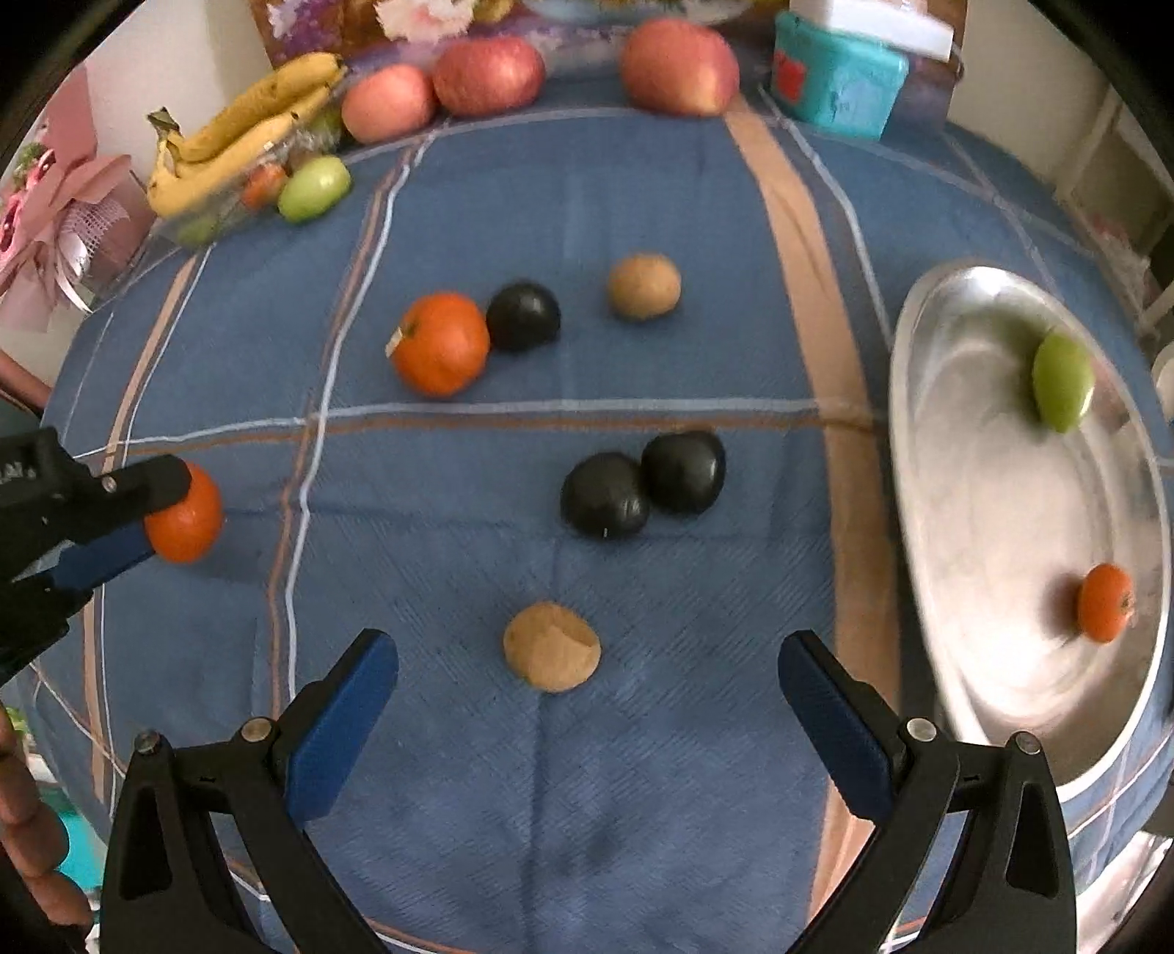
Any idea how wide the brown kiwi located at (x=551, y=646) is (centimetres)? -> 2.6 centimetres
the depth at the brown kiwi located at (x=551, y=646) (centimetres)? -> 11.3 centimetres
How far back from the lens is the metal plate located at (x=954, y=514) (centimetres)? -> 12.7 centimetres
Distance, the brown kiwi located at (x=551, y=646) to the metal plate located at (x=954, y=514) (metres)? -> 0.151 metres
